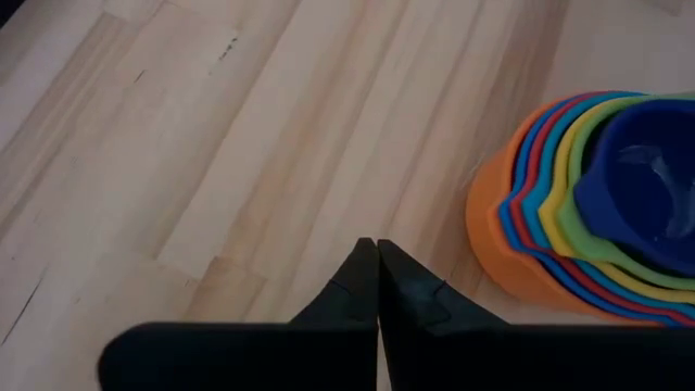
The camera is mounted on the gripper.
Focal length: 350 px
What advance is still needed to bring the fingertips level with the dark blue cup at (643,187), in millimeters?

14

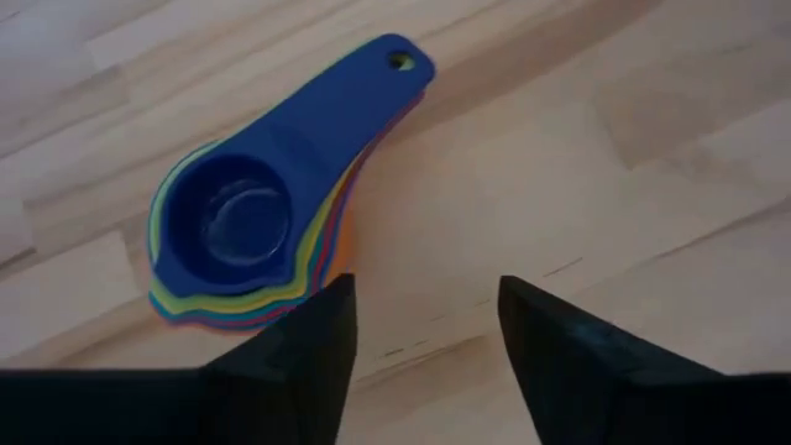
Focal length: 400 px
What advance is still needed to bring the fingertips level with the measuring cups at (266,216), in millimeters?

55

